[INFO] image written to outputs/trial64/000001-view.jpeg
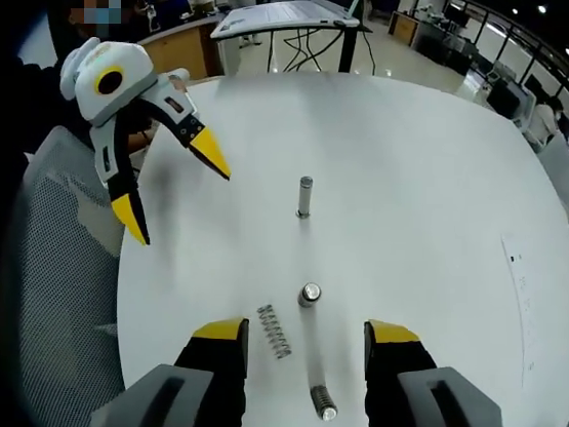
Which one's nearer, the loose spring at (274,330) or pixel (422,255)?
loose spring at (274,330)
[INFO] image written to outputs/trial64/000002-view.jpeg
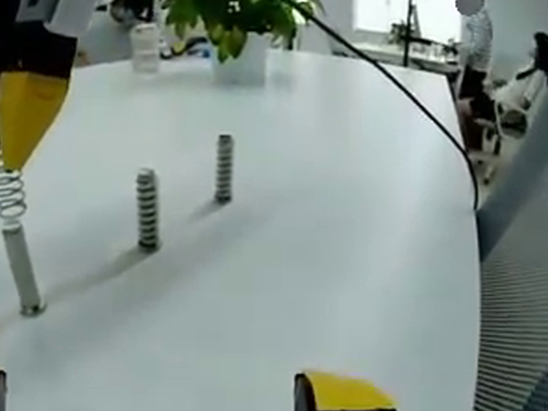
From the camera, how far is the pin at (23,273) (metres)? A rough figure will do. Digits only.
0.18
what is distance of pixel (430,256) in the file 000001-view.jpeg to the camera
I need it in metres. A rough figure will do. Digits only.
0.22
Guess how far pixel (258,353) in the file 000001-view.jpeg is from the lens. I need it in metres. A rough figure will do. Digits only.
0.17
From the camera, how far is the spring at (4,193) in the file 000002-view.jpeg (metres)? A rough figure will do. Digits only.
0.16
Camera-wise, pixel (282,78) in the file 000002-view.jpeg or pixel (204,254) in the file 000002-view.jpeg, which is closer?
pixel (204,254) in the file 000002-view.jpeg
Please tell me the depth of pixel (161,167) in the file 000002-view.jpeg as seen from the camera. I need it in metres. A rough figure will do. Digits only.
0.41
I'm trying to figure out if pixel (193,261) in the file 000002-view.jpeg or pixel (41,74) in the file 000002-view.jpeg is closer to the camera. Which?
pixel (41,74) in the file 000002-view.jpeg
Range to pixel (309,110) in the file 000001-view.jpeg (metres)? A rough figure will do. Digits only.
0.34
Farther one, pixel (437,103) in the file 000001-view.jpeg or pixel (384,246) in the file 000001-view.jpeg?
pixel (437,103) in the file 000001-view.jpeg
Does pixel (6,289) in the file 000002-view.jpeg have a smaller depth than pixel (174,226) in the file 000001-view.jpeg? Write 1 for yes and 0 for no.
1
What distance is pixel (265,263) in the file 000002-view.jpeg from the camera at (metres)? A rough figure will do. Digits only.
0.27
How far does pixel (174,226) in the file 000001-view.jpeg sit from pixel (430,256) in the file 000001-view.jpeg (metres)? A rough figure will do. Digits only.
0.31
